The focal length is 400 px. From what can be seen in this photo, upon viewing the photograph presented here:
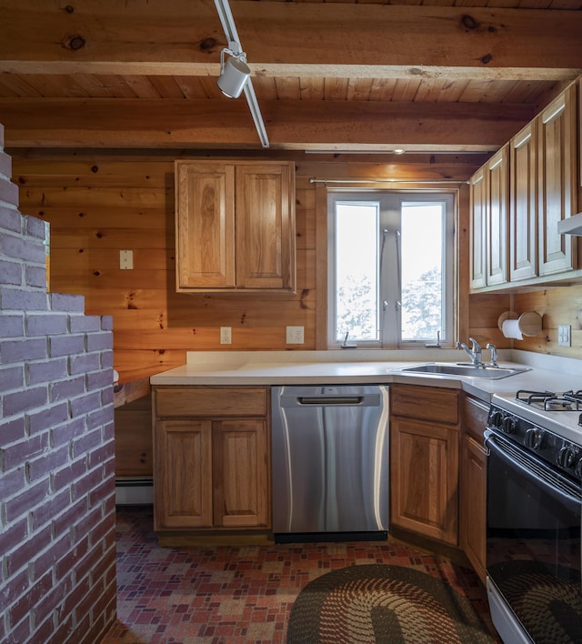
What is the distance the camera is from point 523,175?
1.90 m

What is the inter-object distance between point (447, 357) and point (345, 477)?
3.73 ft

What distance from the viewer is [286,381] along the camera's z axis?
2053mm

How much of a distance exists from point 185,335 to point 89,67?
5.01 ft

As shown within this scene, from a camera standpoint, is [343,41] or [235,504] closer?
[343,41]

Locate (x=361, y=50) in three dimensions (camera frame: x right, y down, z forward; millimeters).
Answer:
(310, -1194, 1739)

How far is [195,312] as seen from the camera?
266 cm

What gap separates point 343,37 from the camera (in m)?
1.73

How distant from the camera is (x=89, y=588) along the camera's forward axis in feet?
4.58

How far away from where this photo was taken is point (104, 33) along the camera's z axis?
5.65 feet

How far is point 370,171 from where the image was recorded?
8.71 feet

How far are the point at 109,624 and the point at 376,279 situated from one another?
2.30 m

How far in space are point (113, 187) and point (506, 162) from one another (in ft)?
7.78

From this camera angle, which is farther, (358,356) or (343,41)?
(358,356)

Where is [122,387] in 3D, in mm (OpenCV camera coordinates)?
(-763, 298, 1789)

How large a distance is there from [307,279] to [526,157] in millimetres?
1372

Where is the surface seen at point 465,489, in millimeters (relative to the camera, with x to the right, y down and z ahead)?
(810, 781, 1841)

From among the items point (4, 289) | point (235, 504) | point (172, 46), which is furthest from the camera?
point (235, 504)

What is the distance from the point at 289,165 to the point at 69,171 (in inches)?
58.4

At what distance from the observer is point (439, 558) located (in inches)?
78.0

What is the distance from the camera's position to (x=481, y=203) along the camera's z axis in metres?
2.37

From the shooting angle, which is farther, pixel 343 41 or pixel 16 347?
pixel 343 41

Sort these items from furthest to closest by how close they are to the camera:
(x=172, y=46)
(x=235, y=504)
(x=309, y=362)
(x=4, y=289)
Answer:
(x=309, y=362)
(x=235, y=504)
(x=172, y=46)
(x=4, y=289)
